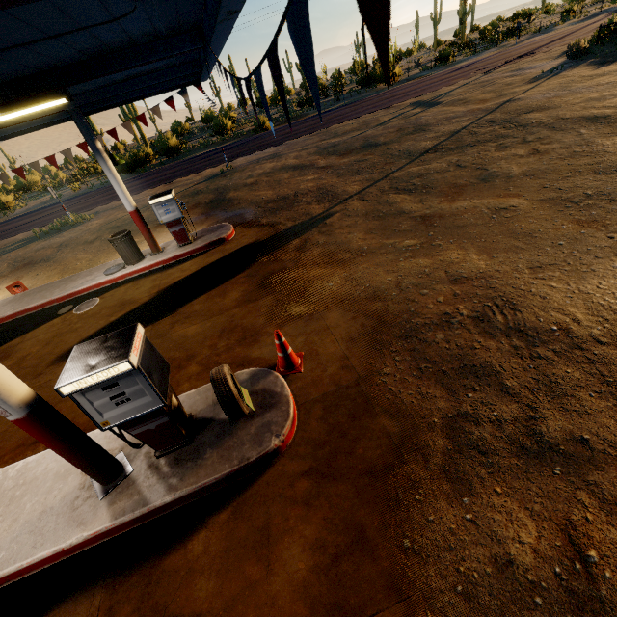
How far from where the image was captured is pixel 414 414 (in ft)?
12.0

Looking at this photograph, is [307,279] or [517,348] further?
[307,279]

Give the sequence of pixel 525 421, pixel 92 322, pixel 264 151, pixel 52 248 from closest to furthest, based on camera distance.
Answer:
pixel 525 421, pixel 92 322, pixel 52 248, pixel 264 151

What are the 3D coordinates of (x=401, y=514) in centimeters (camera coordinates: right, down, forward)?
(88, 195, 292)

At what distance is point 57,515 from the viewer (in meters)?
3.47

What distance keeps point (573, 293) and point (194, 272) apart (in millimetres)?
7911

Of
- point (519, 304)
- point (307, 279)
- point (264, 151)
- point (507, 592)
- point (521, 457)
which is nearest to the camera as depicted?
point (507, 592)

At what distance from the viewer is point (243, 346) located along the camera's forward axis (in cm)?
534

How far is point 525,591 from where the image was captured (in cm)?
231

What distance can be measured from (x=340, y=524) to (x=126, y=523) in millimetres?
2280

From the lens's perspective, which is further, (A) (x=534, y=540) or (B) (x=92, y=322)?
(B) (x=92, y=322)

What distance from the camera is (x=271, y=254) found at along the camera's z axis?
8102mm

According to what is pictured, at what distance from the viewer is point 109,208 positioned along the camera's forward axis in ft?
54.2

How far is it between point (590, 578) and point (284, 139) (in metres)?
21.7

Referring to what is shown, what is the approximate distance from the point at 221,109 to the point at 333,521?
95.6 meters

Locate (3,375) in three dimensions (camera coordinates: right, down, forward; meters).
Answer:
(-2.64, 0.58, 2.67)

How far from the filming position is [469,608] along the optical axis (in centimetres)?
233

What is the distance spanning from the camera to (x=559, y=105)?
1102 cm

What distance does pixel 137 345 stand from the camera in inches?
122

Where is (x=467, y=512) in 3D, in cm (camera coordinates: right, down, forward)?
(143, 184, 278)

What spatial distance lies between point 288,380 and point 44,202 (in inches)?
1261

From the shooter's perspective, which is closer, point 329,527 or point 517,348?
point 329,527

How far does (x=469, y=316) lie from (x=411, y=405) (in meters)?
1.78
